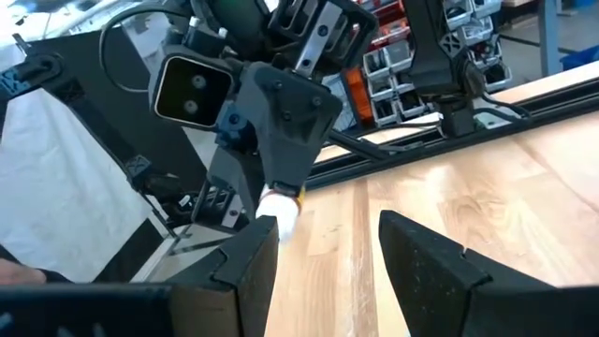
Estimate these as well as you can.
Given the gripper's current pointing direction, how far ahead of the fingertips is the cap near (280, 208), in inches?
0.7 in.
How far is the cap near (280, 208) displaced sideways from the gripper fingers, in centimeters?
Left 2.0 cm.
